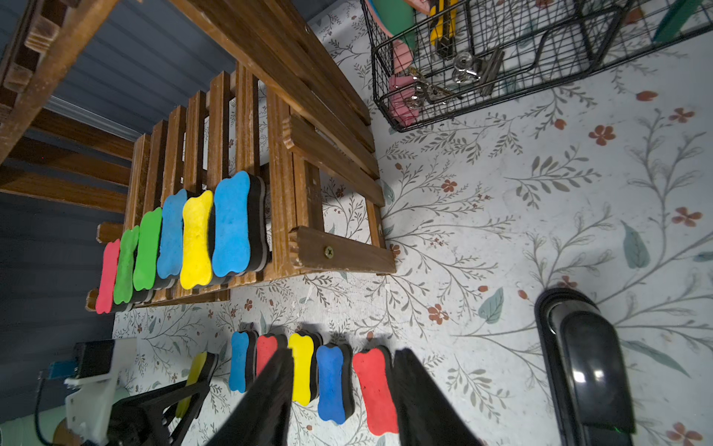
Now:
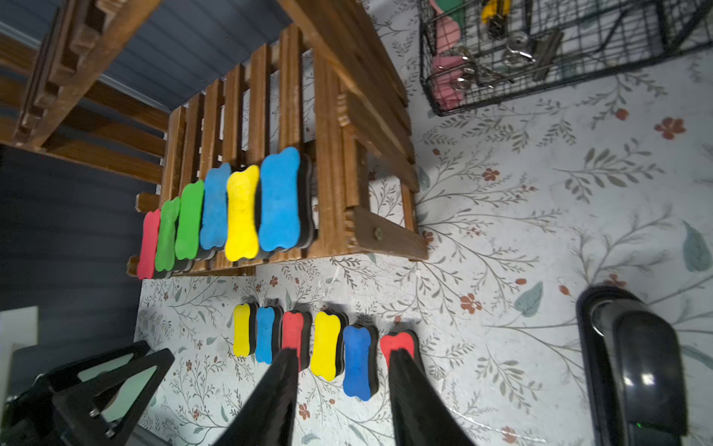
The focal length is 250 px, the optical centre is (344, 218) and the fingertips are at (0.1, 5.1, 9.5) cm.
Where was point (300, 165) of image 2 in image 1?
[250, 189]
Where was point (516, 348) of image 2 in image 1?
[483, 356]
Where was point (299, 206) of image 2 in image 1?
[249, 230]
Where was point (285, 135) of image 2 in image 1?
[240, 159]
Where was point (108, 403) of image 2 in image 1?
out of view
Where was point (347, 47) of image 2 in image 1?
[293, 73]
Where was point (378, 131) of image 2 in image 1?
[331, 151]
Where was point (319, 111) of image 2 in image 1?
[271, 134]
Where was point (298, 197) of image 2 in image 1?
[249, 220]
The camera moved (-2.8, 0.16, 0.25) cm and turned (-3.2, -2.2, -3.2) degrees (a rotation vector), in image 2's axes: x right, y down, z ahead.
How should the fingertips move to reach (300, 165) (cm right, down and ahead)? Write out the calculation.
In image 1: (250, 189)
Lens distortion: small
Without the rotation = (250, 189) rotated by (3.2, 2.2, 3.2) degrees = (262, 170)
Parallax in x = 262 - 300 = -38 px
Pixels from centre = 262 - 344 = -82 px
Depth = (focal length * move right - pixels from centre * move ahead) / parallax = (250 * (-2.8) - (-82) * 0.25) / (-38) = (-700 - (-20.5)) / (-38) = -679.5 / (-38) = 17.9 cm
Right of the camera: about -3.2 cm
Down from the camera: about -3.5 cm
Offset = (right, down, depth) - fingertips = (-3.2, -3.5, 17.9) - (0.1, 5.1, 9.5) = (-3.3, -8.6, 8.4) cm
Between the fingers? no
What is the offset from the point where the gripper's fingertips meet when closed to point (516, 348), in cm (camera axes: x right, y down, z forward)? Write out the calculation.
In image 1: (483, 356)
Lens distortion: small
Without the rotation = (483, 356) rotated by (3.2, 2.2, 3.2) degrees = (484, 349)
Parallax in x = 484 - 516 = -32 px
Pixels from centre = 484 - 344 = 140 px
Depth = (focal length * move right - pixels from centre * move ahead) / parallax = (250 * (-2.8) - 140 * 0.25) / (-32) = (-700 - 35) / (-32) = -735 / (-32) = 23.0 cm
Right of the camera: about 15.9 cm
Down from the camera: about 11.1 cm
Offset = (right, down, depth) - fingertips = (15.9, 11.1, 23.0) - (0.1, 5.1, 9.5) = (15.8, 6.0, 13.5) cm
Between the fingers? no
